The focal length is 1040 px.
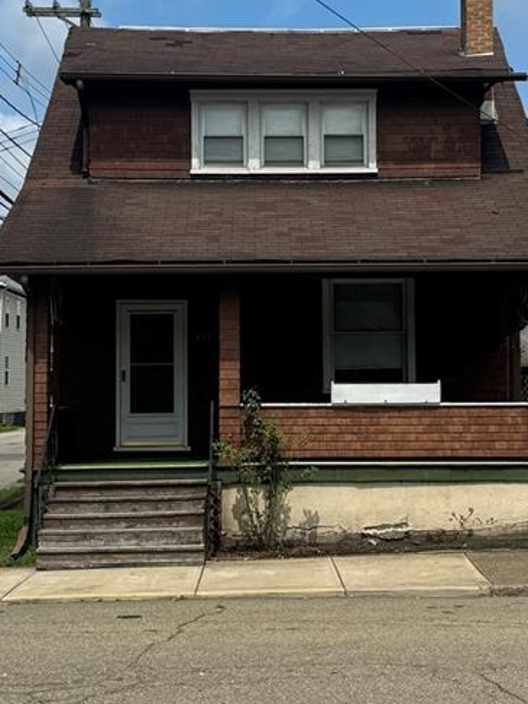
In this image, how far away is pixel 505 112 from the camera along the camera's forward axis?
1633 centimetres

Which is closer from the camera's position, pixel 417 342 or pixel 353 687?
pixel 353 687

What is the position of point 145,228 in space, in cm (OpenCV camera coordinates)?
(-151, -158, 1319)

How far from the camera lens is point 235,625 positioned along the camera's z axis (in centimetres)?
861

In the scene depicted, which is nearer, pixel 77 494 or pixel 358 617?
pixel 358 617

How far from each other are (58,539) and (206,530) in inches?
64.3

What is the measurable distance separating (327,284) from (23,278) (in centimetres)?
412

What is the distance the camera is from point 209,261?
40.3 feet

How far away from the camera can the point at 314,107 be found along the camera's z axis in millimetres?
14953

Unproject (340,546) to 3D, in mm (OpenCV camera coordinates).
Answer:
(897, 2266, 12264)

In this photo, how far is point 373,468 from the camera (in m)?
12.5

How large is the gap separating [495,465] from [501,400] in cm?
232

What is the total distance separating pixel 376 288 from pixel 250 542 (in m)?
4.07

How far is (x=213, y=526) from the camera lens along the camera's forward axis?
1220 centimetres

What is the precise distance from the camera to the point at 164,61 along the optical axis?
15.6 metres

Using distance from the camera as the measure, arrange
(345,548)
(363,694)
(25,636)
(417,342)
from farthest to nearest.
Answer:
(417,342) → (345,548) → (25,636) → (363,694)

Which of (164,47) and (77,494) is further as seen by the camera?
(164,47)

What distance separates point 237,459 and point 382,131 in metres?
5.63

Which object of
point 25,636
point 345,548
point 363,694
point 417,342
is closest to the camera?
point 363,694

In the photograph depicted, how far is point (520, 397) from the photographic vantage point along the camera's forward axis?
47.1ft

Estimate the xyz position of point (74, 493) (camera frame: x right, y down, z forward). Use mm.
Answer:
(-2218, 1645, 12302)

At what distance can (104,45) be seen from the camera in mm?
16649

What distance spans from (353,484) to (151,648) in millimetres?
5095
